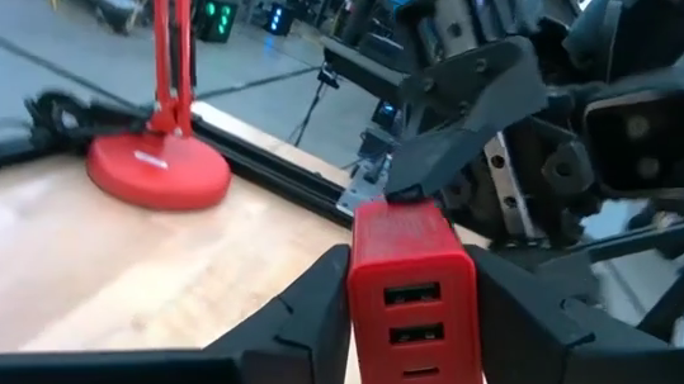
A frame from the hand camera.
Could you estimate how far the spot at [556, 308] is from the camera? 0.07 m
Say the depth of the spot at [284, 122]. 3.15 m
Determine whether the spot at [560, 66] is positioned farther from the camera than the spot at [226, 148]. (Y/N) N
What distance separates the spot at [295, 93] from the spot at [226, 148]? 3.49 m
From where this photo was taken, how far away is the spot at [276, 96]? 3.63 m
